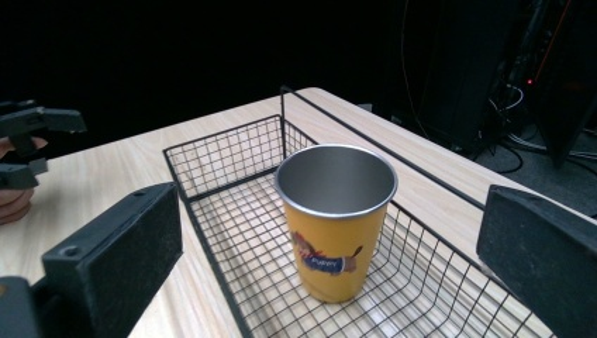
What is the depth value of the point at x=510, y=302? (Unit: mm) 257 mm
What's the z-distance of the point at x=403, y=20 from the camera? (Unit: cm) 137.2 cm
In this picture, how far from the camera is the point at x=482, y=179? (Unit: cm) 38.8 cm
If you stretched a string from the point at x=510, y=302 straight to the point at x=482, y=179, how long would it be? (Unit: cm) 17.3 cm
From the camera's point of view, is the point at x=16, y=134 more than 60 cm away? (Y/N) N
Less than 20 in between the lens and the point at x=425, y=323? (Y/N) Y
